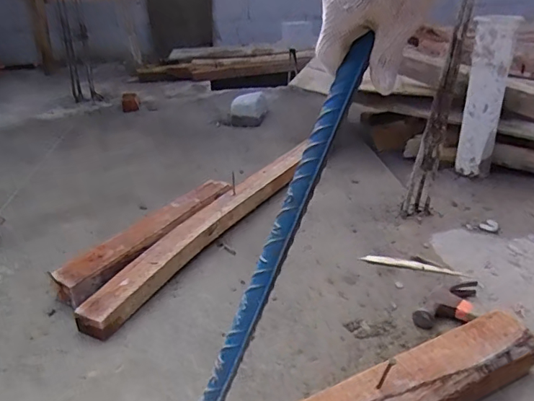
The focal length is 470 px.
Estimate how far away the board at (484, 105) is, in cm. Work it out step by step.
Edges: (499, 15), (477, 176)
Physical span ≈ 37.2 cm
Apparent span = √((499 − 477)² + (176 − 15)²) = 162 px
Distance from the camera = focal length × physical span ÷ apparent span = 470 × 37.2 ÷ 162 = 107.9 cm
